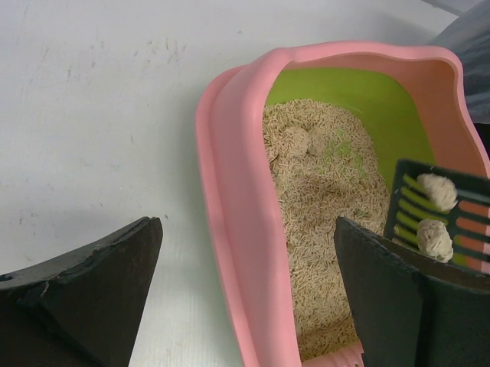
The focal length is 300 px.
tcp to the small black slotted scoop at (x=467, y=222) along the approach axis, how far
That'd be 5.1 cm.
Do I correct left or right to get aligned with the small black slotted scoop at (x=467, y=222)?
The small black slotted scoop at (x=467, y=222)? right.
